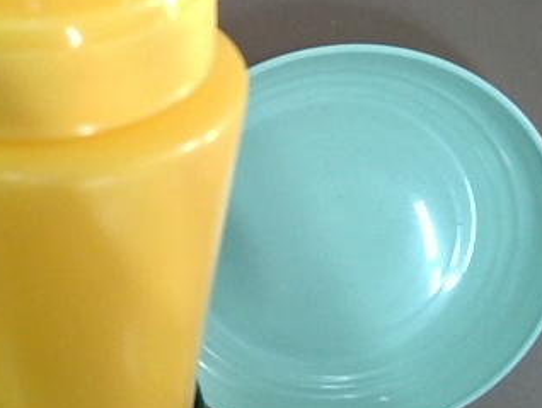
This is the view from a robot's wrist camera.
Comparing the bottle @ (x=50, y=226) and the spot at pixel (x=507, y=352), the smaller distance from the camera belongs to the bottle @ (x=50, y=226).
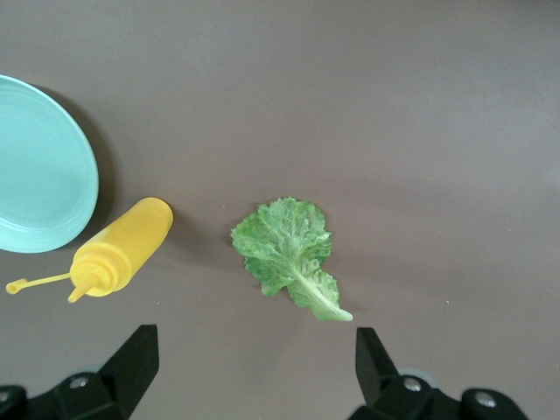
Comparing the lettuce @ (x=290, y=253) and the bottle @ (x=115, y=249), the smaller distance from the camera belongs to the bottle.
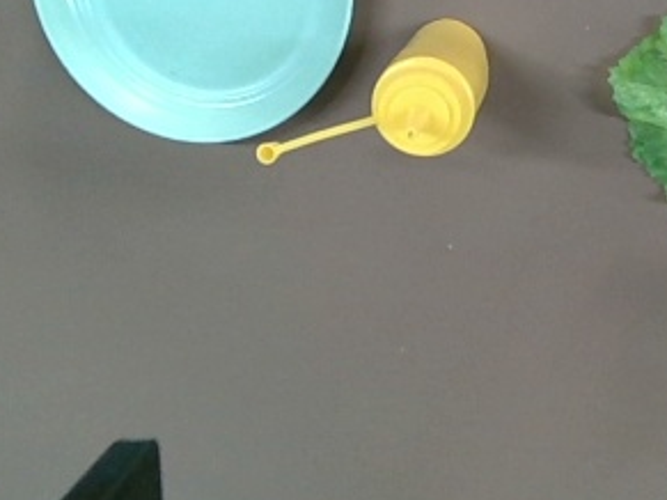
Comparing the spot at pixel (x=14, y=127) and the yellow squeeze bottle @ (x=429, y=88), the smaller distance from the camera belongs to the yellow squeeze bottle @ (x=429, y=88).
